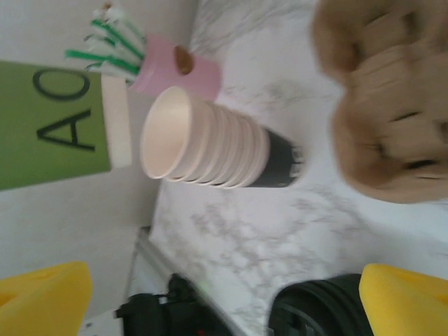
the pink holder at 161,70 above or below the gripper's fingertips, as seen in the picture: Above.
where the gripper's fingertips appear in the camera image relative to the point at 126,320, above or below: Above.
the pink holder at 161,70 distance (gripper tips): 435 mm.
